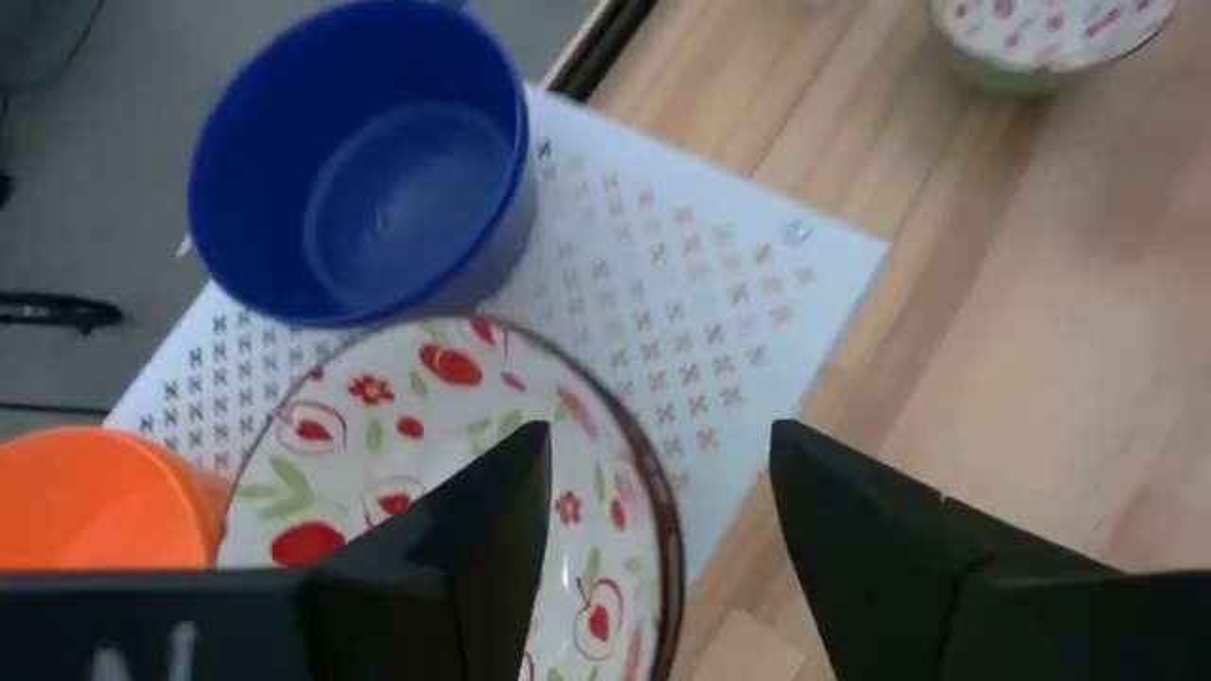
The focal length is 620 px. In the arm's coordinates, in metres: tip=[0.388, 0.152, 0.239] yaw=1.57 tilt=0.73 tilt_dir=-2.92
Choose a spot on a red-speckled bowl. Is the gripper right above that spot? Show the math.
Red-speckled bowl: pixel (445, 426)
Spot straight below the gripper: (700, 506)
Error right in the image ≈ -0.075 m
Error up in the image ≈ 0.023 m
Image right, in the arm's axes = (cos(yaw), sin(yaw)) = (cos(1.57), sin(1.57)) = (0.001, 1.000)
Image up, in the arm's axes = (-sin(yaw), cos(yaw)) = (-1.000, 0.001)
Move = error right * image right + error up * image up = -0.075 * (0.001, 1.000) + 0.023 * (-1.000, 0.001) = (-0.023, -0.075) m
New position = tip + move = (0.388, 0.152) + (-0.023, -0.075) = (0.365, 0.077) m
Length of the move = sqrt((-0.023)^2 + (-0.075)^2) = 0.078 m
Lined up (within 0.02 m)? 0.078 >= 0.02, so no
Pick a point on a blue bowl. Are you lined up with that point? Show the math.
Blue bowl: pixel (360, 161)
Spot straight below the gripper: (700, 506)
Error right in the image ≈ -0.128 m
Error up in the image ≈ 0.137 m
Image right, in the arm's axes = (cos(yaw), sin(yaw)) = (cos(1.57), sin(1.57)) = (0.001, 1.000)
Image up, in the arm's axes = (-sin(yaw), cos(yaw)) = (-1.000, 0.001)
Move = error right * image right + error up * image up = -0.128 * (0.001, 1.000) + 0.137 * (-1.000, 0.001) = (-0.137, -0.128) m
New position = tip + move = (0.388, 0.152) + (-0.137, -0.128) = (0.251, 0.024) m
Length of the move = sqrt((-0.137)^2 + (-0.128)^2) = 0.187 m
Lined up (within 0.02 m)? 0.187 >= 0.02, so no
